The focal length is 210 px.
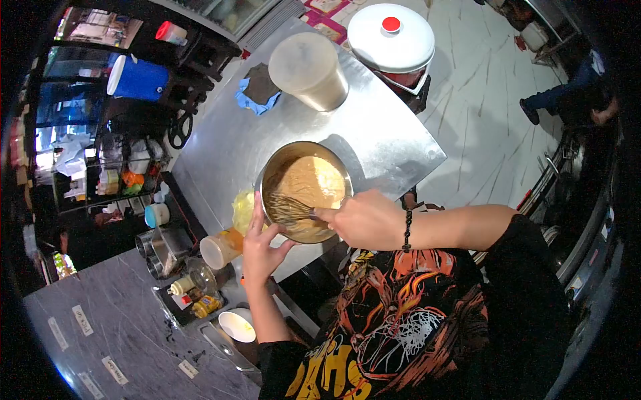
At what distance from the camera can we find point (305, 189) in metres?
0.495

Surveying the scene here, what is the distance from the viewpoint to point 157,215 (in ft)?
2.262

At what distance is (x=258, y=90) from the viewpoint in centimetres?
54.2

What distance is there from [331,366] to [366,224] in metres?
0.198

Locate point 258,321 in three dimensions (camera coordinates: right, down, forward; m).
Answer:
(-0.116, 0.256, 0.334)

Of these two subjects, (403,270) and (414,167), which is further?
(414,167)

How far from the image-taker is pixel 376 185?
507 millimetres

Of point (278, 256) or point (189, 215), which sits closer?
point (278, 256)

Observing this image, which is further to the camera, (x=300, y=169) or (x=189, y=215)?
(x=189, y=215)

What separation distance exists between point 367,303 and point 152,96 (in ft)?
7.838

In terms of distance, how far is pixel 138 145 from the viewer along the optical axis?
56.42 inches

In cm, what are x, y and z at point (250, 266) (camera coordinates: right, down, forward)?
(-11.8, 13.2, 33.0)

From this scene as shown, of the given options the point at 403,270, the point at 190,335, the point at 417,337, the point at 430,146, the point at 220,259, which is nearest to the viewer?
the point at 417,337

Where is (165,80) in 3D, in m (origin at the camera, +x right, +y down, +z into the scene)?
(-1.543, -1.137, 1.418)

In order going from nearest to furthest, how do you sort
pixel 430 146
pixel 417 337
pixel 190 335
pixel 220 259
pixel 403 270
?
1. pixel 417 337
2. pixel 403 270
3. pixel 430 146
4. pixel 220 259
5. pixel 190 335

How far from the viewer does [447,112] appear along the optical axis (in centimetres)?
103.2

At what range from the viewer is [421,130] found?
17.50 inches

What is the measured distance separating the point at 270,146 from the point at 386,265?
1.386ft

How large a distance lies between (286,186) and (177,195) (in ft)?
1.838

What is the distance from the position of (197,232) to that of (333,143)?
2.138ft

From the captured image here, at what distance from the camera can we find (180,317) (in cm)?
62.3

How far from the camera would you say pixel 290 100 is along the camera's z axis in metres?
0.524

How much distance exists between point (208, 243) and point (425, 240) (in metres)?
0.552
